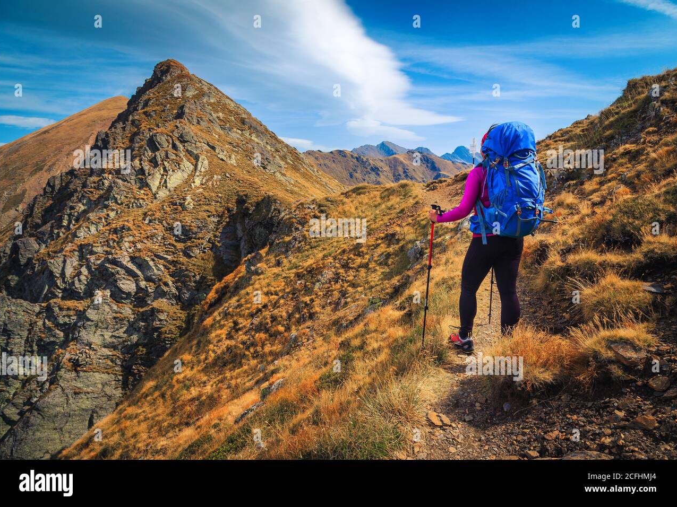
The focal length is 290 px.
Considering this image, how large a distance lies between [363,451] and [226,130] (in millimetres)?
60527

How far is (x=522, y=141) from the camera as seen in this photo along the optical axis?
379cm

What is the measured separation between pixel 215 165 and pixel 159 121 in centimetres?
1422

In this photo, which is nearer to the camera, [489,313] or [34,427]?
[489,313]

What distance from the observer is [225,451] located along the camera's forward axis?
5.85m

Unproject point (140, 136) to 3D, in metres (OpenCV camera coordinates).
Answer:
(-29.01, -17.12, 42.04)

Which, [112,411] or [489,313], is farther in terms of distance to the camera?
[112,411]

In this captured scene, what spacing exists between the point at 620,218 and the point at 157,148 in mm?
49090

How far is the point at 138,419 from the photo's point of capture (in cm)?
1788

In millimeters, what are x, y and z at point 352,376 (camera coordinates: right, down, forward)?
(284, 2560, 5961)

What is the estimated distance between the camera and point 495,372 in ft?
13.1

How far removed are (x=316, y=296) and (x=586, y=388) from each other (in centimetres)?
1470

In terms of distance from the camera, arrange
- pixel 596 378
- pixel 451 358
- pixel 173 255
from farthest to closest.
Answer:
pixel 173 255
pixel 451 358
pixel 596 378

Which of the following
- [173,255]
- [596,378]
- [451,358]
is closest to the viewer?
[596,378]

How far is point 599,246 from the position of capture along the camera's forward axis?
631cm

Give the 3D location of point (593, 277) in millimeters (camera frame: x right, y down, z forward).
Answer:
(4873, 464, 5519)

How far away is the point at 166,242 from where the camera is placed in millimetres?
32129

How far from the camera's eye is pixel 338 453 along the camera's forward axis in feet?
11.5

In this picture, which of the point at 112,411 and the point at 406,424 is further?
the point at 112,411

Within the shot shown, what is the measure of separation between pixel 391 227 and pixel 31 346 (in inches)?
1375

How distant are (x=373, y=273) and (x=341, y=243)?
21.1 ft

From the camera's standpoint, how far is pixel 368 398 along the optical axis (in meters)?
4.33

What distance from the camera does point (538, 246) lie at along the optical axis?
26.2 feet
